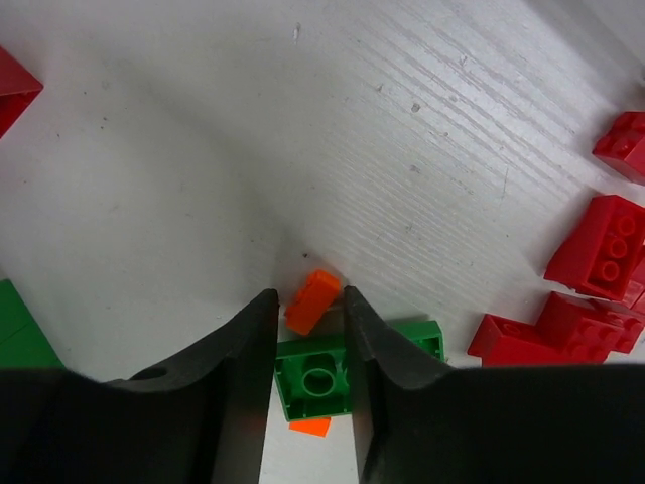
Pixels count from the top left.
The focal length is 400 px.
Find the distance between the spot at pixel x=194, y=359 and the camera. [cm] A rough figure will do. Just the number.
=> 8
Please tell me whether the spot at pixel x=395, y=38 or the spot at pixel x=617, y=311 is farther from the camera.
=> spot at pixel x=617, y=311
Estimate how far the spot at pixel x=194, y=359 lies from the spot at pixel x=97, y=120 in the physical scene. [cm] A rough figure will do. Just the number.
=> 10
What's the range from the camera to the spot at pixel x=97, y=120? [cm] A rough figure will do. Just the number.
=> 13
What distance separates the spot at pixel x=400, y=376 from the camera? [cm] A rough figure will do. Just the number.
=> 7
